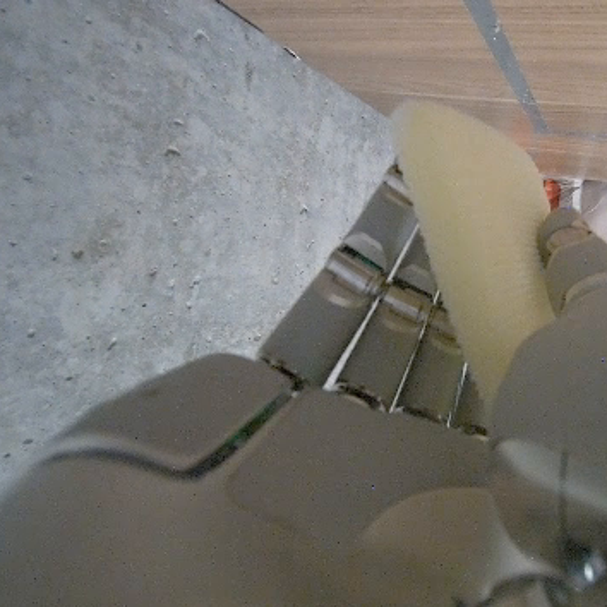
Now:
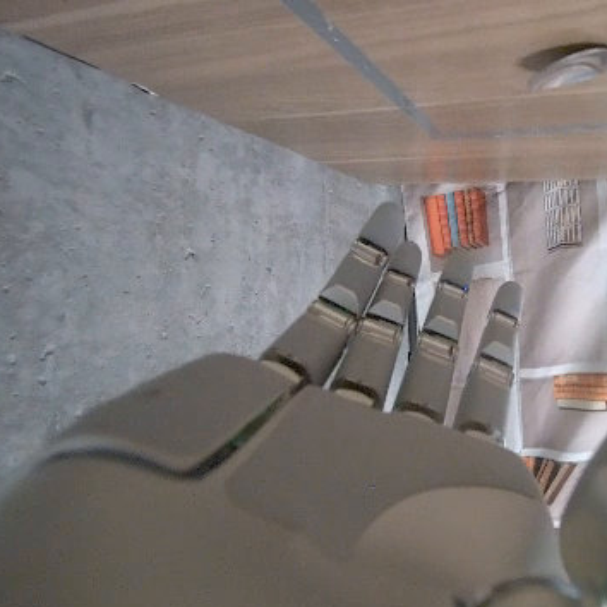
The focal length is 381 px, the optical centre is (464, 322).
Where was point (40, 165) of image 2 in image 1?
[210, 116]
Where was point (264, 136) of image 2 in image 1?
[375, 106]
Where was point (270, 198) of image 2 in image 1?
[370, 165]
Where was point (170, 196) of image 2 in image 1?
[297, 154]
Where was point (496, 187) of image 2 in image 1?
[572, 183]
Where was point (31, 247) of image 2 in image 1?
[196, 188]
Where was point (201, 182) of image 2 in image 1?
[320, 144]
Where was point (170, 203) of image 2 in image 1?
[296, 161]
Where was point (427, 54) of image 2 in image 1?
[573, 61]
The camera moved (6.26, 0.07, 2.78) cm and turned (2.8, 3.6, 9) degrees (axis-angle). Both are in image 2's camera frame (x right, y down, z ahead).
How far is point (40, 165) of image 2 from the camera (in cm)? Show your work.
Match in image 1: (210, 116)
Lens distortion: small, but non-square pixels can throw off triangulation
Depth ≈ 28.4 cm
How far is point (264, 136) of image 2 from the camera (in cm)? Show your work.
Match in image 1: (375, 106)
Lens distortion: small, but non-square pixels can throw off triangulation
Depth ≈ 47.1 cm
